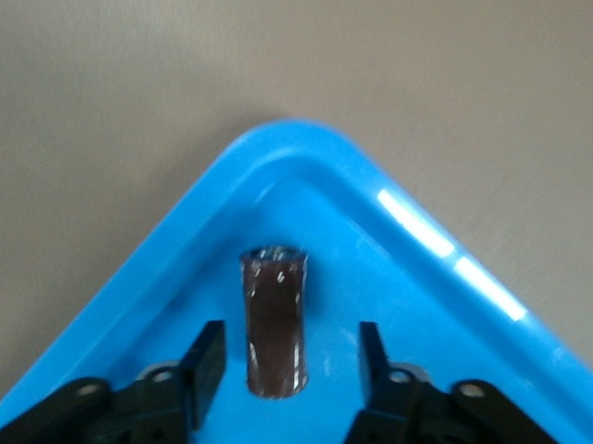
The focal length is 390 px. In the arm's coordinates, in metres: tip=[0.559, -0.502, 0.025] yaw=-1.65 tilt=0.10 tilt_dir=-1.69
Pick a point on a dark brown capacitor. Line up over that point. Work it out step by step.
Dark brown capacitor: pixel (274, 321)
Going straight down, the gripper lands at: (290, 354)
Offset right in the picture ~ -0.007 m
Offset up in the picture ~ 0.020 m
Picture right, in the arm's axes = (cos(yaw), sin(yaw)) = (cos(-1.65), sin(-1.65)) = (-0.079, -0.997)
Picture up, in the arm's axes = (-sin(yaw), cos(yaw)) = (0.997, -0.079)
Move = offset right * picture right + offset up * picture up = -0.007 * (-0.079, -0.997) + 0.020 * (0.997, -0.079) = (0.020, 0.005) m
Target = tip + move = (0.559, -0.502) + (0.020, 0.005) = (0.579, -0.497) m
Length of the move = sqrt(0.020**2 + 0.005**2) = 0.021 m
Lined up before moving (within 0.02 m)? 0.021 >= 0.02, so no
